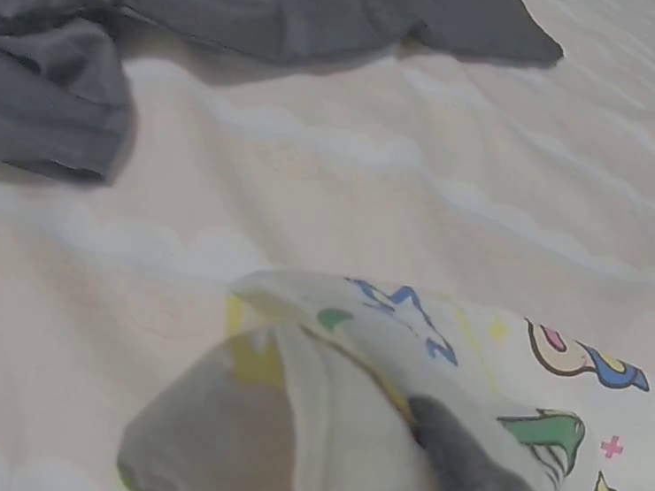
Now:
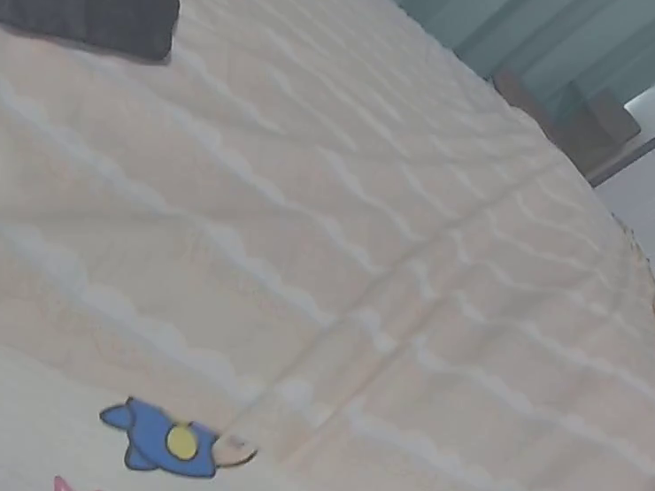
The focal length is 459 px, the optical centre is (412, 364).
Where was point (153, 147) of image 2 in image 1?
[630, 158]
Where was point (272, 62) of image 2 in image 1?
[578, 32]
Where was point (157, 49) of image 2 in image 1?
[553, 48]
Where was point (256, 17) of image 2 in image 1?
out of view
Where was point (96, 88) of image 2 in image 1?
[558, 108]
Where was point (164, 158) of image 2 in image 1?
[641, 167]
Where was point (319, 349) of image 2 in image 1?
out of view
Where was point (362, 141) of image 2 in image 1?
out of view
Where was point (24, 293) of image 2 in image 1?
out of view
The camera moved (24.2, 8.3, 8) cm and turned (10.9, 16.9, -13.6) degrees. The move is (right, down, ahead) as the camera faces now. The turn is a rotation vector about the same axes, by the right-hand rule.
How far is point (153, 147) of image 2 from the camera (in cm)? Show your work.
Same point in image 1: (630, 158)
Lens distortion: too large to triangulate
Depth ≈ 24.8 cm
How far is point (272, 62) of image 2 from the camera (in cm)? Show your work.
Same point in image 1: (578, 32)
Lens distortion: too large to triangulate
Depth ≈ 39.3 cm
